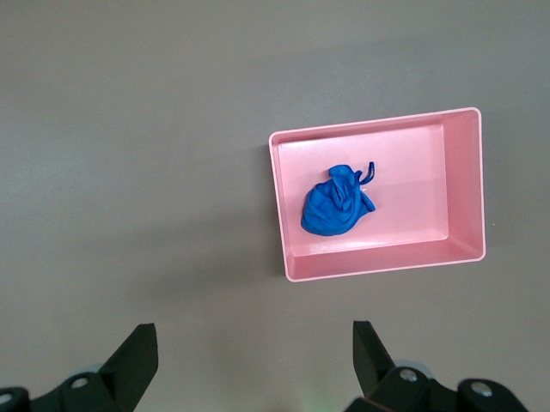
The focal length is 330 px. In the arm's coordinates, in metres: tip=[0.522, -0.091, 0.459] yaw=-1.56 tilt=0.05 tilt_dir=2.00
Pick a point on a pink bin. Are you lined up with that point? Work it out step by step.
Pink bin: at (280, 214)
Going straight down, the gripper lands at: (278, 213)
Offset right in the image ≈ 0.003 m
Offset up in the image ≈ -0.003 m
Image right, in the arm's axes = (cos(yaw), sin(yaw)) = (cos(-1.56), sin(-1.56)) = (0.011, -1.000)
Image up, in the arm's axes = (-sin(yaw), cos(yaw)) = (1.000, 0.011)
Move = offset right * image right + offset up * image up = 0.003 * (0.011, -1.000) + (-0.003) * (1.000, 0.011) = (-0.003, -0.003) m
Target = tip + move = (0.522, -0.091) + (-0.003, -0.003) = (0.519, -0.094) m
Distance to move = sqrt((-0.003)^2 + (-0.003)^2) = 0.004 m
Lined up (within 0.02 m)? 0.004 < 0.02, so yes
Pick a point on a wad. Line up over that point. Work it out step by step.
Wad: at (335, 202)
Going straight down, the gripper lands at: (278, 213)
Offset right in the image ≈ 0.098 m
Offset up in the image ≈ 0.009 m
Image right, in the arm's axes = (cos(yaw), sin(yaw)) = (cos(-1.56), sin(-1.56)) = (0.011, -1.000)
Image up, in the arm's axes = (-sin(yaw), cos(yaw)) = (1.000, 0.011)
Move = offset right * image right + offset up * image up = 0.098 * (0.011, -1.000) + 0.009 * (1.000, 0.011) = (0.010, -0.098) m
Target = tip + move = (0.522, -0.091) + (0.010, -0.098) = (0.532, -0.189) m
Distance to move = sqrt(0.010^2 + (-0.098)^2) = 0.099 m
Lined up already (within 0.02 m)? 0.099 >= 0.02, so no
